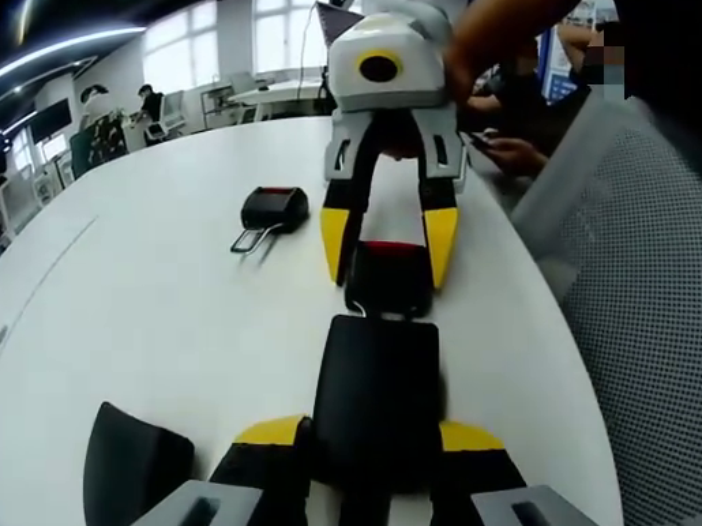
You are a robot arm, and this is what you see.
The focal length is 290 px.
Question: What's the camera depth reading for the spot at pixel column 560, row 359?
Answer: It's roughly 12.9 centimeters from the lens.

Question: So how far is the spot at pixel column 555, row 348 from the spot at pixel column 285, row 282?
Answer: Somewhere around 17.6 centimeters.

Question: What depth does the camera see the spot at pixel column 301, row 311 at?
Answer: The depth is 16.6 centimeters.

